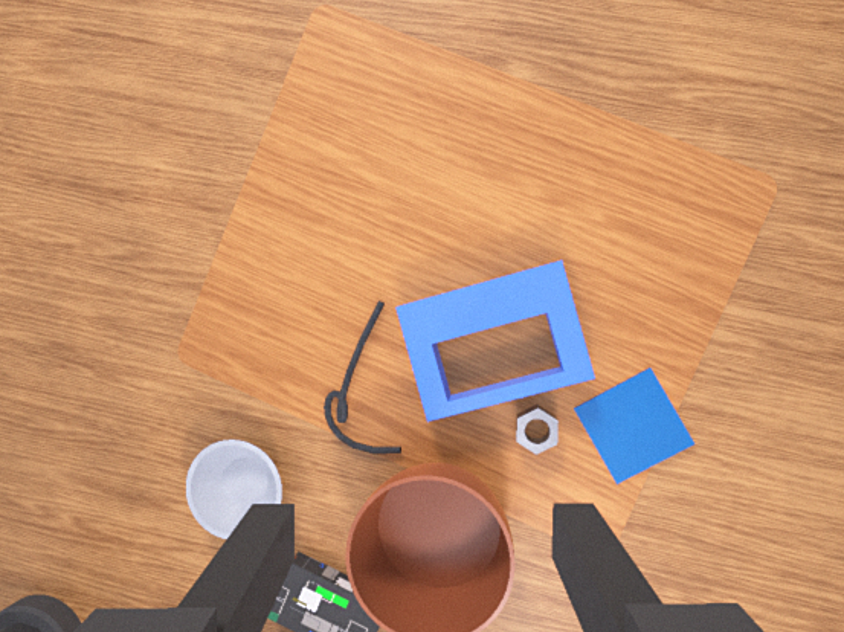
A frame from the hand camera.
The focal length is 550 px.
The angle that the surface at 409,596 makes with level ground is 78°.
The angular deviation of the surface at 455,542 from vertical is 90°.
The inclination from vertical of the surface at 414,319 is 90°.
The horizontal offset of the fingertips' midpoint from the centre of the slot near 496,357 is 2.4 cm.
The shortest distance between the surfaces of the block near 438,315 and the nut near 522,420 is 1.3 cm.
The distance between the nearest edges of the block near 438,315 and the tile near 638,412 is 1.9 cm.
